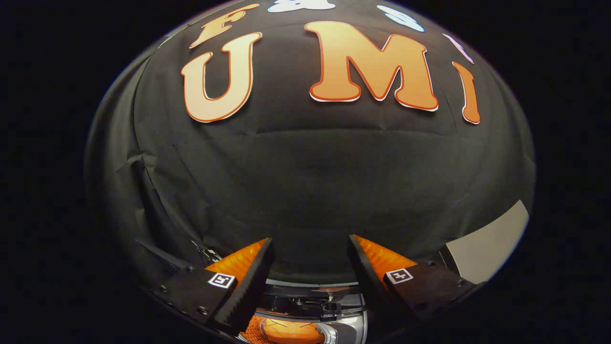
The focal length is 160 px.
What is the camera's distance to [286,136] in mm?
392

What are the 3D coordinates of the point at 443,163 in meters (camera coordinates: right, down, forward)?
(0.459, -0.058, 0.389)

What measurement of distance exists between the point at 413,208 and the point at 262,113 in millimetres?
613

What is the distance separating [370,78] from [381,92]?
50 mm

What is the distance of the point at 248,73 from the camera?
0.987ft

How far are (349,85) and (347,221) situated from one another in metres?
0.485

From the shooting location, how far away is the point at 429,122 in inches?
13.02

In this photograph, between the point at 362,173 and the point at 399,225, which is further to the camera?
the point at 399,225

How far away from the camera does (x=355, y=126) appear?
364 mm

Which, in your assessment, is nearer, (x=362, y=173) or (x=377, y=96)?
(x=377, y=96)

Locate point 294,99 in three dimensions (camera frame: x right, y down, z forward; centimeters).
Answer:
(-3.8, -22.2, 34.0)

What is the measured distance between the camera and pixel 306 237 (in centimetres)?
58.0

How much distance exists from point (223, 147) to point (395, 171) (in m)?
0.532

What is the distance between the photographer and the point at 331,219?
0.521 metres

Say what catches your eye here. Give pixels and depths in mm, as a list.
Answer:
- small square marker [221, 280]: 61 mm

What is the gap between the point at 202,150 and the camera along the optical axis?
0.443 m

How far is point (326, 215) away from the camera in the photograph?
51.4cm

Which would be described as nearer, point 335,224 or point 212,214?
point 335,224
